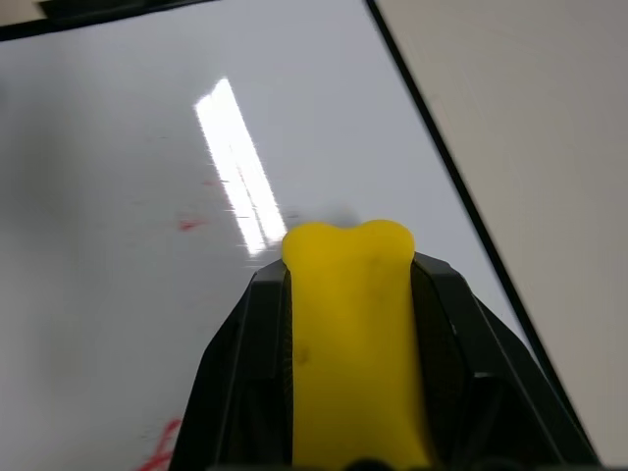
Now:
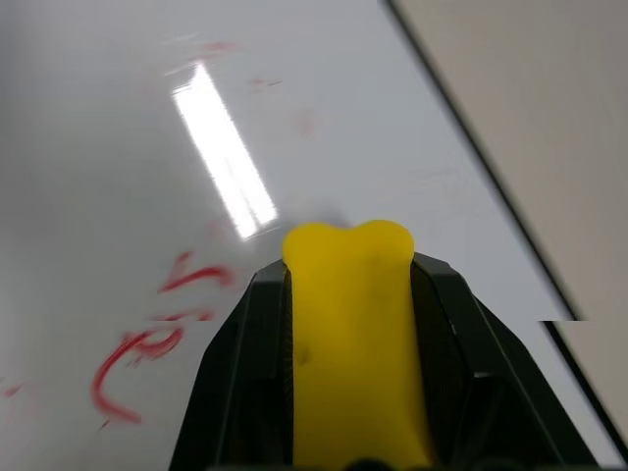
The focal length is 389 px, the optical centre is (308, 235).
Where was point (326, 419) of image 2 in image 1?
moved
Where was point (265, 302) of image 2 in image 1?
on the gripper
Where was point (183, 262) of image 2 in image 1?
hidden
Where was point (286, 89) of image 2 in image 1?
[326, 199]
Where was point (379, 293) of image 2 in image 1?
moved
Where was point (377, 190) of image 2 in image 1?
hidden
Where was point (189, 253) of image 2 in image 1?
hidden
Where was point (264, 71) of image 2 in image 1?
[303, 176]
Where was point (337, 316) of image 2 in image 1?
moved
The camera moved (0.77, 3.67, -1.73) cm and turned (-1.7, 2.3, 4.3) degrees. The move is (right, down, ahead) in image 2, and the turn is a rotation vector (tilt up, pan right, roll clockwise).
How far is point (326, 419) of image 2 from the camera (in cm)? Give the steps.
Match in image 1: it moved, so can't triangulate
Depth ≈ 7.4 cm
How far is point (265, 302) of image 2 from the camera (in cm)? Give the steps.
Match in image 1: it moves with the camera, so can't triangulate
Depth ≈ 7.5 cm
